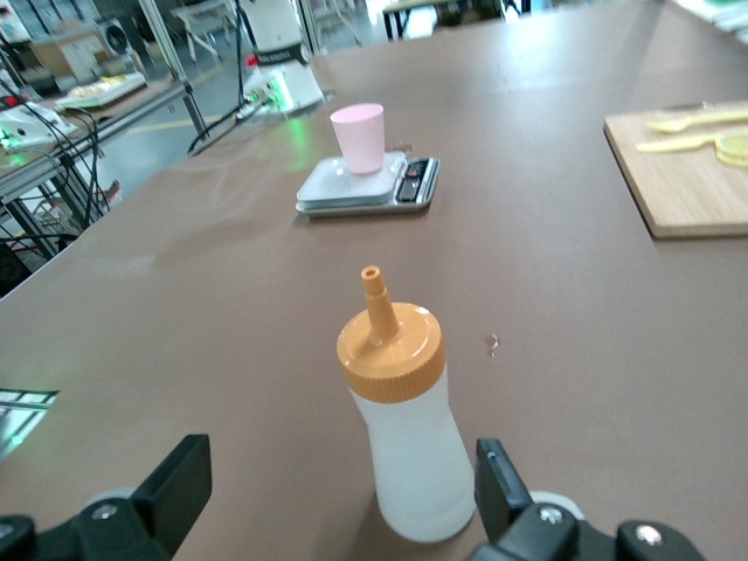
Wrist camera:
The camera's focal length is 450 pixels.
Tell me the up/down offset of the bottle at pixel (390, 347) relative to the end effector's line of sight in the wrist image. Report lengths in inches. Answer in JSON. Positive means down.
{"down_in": -0.9}

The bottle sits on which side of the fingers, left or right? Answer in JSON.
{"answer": "right"}

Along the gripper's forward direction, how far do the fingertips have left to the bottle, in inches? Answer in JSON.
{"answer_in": 2.1}

